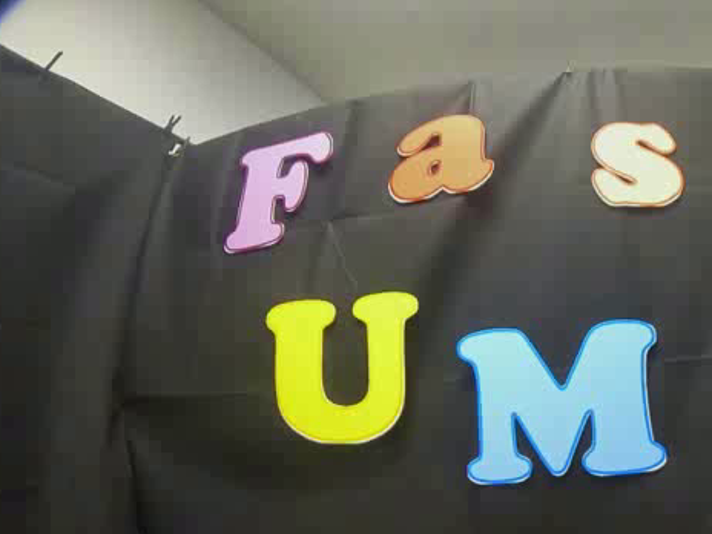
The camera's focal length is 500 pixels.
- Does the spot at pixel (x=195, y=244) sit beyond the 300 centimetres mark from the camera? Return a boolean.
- false
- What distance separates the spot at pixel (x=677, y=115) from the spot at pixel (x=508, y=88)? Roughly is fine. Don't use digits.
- forty-two centimetres
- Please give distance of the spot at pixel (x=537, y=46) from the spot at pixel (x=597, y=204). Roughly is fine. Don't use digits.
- one hundred eighty-three centimetres
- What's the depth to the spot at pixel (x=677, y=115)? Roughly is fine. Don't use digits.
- ninety-three centimetres
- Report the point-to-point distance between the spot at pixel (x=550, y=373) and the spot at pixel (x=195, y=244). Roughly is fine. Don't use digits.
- eighty-seven centimetres
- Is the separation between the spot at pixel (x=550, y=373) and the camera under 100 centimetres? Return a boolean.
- true
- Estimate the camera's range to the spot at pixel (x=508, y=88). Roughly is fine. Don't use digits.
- one hundred thirteen centimetres
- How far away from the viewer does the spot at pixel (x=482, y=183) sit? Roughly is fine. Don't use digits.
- one hundred one centimetres
